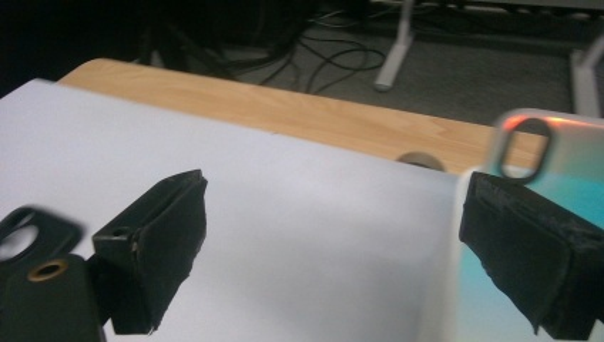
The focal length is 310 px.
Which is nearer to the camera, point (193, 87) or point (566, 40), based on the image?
point (193, 87)

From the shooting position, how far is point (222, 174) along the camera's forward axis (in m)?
0.302

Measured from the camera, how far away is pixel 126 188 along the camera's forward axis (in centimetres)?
30.1

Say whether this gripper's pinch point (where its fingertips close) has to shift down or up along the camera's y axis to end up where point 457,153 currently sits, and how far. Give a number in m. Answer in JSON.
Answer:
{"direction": "up", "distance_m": 0.024}

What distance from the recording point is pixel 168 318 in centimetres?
22.0

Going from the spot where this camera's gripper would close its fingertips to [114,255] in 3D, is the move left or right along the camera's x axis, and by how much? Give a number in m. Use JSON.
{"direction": "left", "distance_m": 0.046}

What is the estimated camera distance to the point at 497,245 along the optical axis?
0.262ft

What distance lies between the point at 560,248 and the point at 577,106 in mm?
1435

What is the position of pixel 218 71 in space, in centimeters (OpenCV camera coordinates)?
(-38.0, -45.3, 142.2)

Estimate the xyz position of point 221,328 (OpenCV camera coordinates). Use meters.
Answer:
(-0.055, 0.109, 0.212)

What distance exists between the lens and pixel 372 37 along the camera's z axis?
163.5 centimetres

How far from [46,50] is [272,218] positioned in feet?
3.897

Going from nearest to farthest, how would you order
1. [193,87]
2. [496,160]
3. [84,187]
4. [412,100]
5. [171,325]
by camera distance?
[496,160] < [171,325] < [84,187] < [193,87] < [412,100]

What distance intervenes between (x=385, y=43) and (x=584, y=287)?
1715 millimetres

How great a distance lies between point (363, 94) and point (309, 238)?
3.929 ft

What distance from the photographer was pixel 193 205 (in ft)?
0.275

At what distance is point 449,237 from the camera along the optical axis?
0.783 ft

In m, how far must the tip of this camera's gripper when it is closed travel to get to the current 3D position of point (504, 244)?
0.056

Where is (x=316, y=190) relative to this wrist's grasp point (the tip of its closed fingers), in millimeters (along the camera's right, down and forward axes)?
(5, 11, 167)

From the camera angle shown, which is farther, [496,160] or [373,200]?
[373,200]

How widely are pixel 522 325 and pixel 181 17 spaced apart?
1.514m

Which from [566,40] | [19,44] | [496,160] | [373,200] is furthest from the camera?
[566,40]

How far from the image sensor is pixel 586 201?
0.483 ft

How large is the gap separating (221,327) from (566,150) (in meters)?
0.223

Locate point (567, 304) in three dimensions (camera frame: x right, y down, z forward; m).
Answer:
(0.054, 0.027, 0.062)

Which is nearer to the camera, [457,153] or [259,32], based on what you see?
[457,153]

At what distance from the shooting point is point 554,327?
0.214ft
